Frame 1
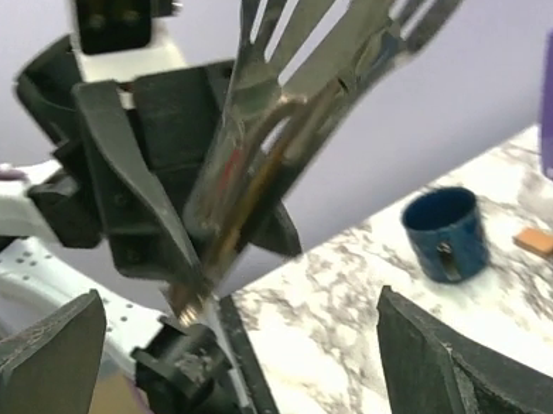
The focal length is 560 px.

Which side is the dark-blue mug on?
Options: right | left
right
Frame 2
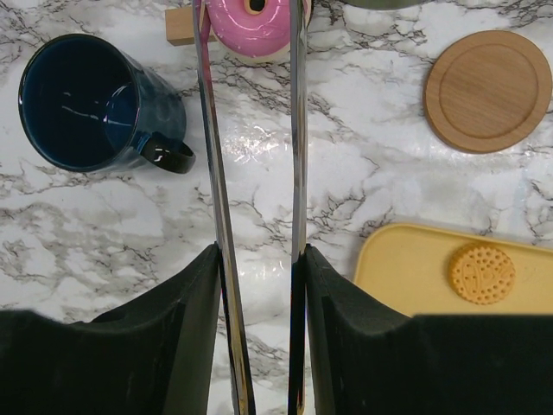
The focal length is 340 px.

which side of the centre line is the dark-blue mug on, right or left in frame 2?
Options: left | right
left
